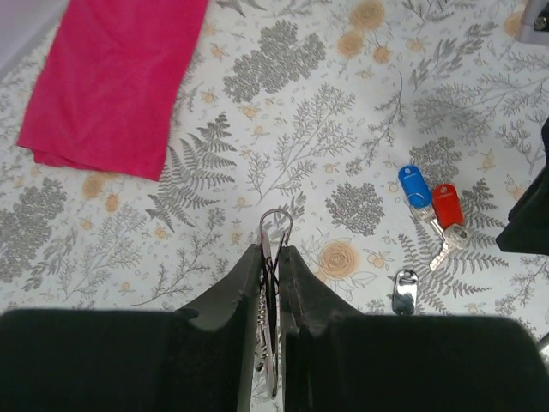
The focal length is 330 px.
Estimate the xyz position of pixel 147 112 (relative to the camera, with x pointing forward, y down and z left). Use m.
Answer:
(0.407, -0.121, 0.159)

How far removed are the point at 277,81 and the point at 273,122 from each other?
2.06 inches

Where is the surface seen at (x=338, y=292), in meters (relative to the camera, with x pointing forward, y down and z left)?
(0.355, 0.087, -0.066)

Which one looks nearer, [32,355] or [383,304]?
[32,355]

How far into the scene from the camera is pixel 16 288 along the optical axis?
0.437 m

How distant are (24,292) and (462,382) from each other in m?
0.542

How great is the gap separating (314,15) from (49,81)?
0.364 metres

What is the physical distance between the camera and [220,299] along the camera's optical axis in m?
0.085

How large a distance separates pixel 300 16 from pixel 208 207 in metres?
0.260

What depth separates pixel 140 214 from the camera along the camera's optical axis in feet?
1.361

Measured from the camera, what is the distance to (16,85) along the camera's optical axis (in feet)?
1.593

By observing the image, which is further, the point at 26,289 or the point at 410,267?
the point at 26,289

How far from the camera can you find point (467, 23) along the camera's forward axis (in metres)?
0.365

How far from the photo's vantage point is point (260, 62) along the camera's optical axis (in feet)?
1.343

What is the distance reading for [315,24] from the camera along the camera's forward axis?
0.402 metres

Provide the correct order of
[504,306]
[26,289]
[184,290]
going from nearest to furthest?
[504,306]
[184,290]
[26,289]

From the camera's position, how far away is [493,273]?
1.074 ft

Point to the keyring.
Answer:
[276,220]
